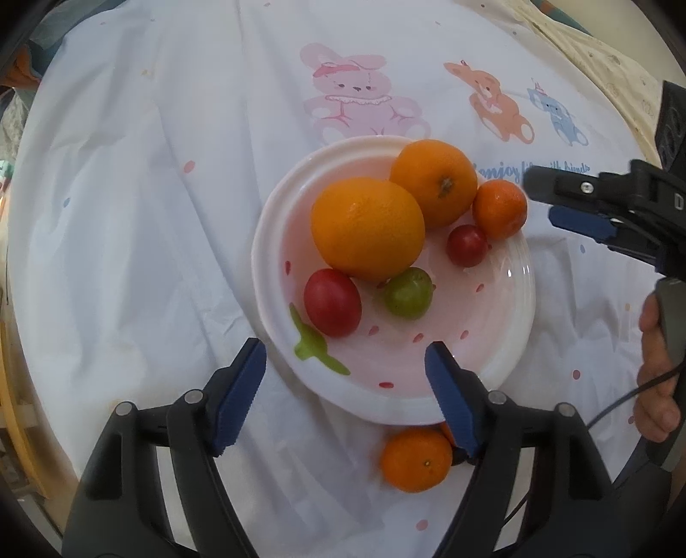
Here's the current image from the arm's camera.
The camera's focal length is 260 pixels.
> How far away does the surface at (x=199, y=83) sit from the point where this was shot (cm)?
About 17.1 cm from the camera.
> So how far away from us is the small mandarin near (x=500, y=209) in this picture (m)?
The depth is 0.150 m.
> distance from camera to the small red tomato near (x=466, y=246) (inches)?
Depth: 6.5 in.
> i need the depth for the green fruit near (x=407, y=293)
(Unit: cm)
That's 14.9 cm.
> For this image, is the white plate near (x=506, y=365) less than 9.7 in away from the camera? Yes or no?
yes
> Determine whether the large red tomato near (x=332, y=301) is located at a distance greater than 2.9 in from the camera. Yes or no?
yes
